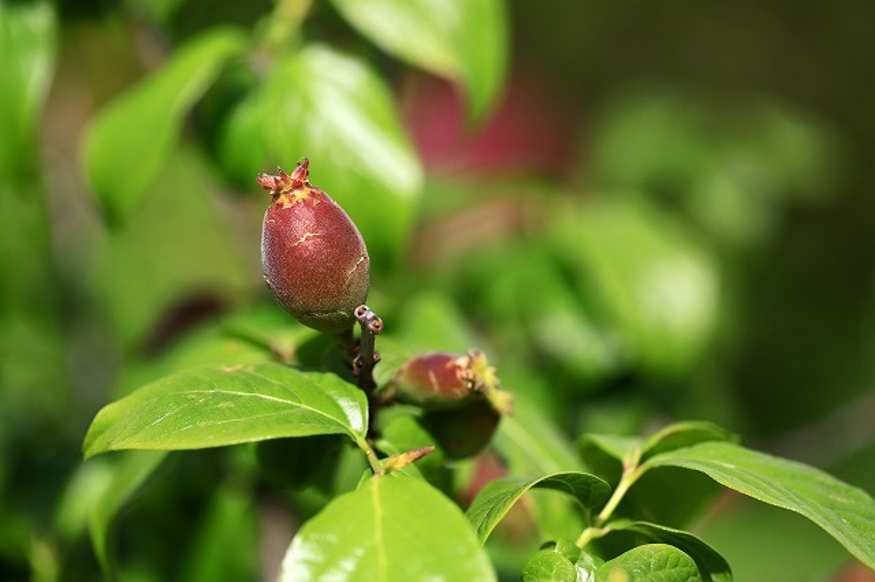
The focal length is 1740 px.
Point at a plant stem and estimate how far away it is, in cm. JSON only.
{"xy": [613, 500], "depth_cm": 33.8}
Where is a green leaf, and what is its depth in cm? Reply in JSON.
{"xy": [229, 410], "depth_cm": 30.7}
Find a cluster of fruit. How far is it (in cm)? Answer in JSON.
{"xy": [339, 298], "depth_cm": 32.5}
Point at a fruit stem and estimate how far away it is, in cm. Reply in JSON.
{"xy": [368, 361], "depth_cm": 33.1}
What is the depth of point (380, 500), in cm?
29.0
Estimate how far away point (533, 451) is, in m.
0.394
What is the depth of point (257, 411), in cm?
30.8
